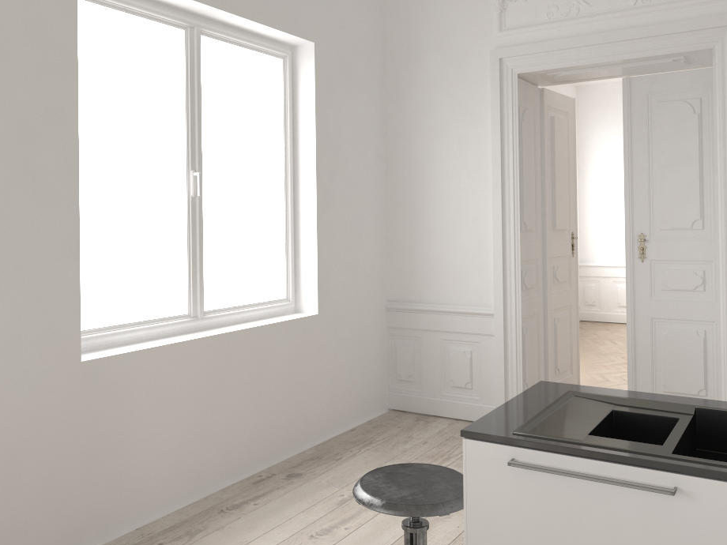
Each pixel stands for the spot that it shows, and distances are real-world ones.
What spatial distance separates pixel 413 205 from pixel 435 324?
882 mm

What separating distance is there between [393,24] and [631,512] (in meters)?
4.29

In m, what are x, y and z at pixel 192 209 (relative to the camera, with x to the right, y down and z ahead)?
(-0.94, -0.35, 3.85)

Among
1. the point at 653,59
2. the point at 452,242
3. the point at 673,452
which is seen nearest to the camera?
the point at 673,452

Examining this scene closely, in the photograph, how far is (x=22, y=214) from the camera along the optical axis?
285 centimetres

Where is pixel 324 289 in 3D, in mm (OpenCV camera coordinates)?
(-257, 109, 4629)

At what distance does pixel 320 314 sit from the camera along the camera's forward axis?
4.60 m

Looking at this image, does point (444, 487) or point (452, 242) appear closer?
point (444, 487)

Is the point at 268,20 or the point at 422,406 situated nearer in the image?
the point at 268,20

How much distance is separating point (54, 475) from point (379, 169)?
9.96ft

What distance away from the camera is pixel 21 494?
9.57 feet

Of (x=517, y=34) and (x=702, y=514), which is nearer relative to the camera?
(x=702, y=514)

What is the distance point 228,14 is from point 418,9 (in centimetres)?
174

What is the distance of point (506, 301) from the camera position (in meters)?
4.79

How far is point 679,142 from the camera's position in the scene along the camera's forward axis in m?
4.64

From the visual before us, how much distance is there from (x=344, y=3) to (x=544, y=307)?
266 cm

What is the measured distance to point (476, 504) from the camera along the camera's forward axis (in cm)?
180

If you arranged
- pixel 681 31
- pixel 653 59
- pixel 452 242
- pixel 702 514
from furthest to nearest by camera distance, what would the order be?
pixel 452 242 > pixel 653 59 > pixel 681 31 > pixel 702 514

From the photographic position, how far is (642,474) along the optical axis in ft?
5.18

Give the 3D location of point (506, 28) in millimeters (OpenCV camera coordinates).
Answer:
(978, -1668, 4658)

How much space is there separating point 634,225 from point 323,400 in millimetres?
2458

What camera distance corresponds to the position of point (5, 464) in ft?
9.35

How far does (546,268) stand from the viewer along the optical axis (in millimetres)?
5245
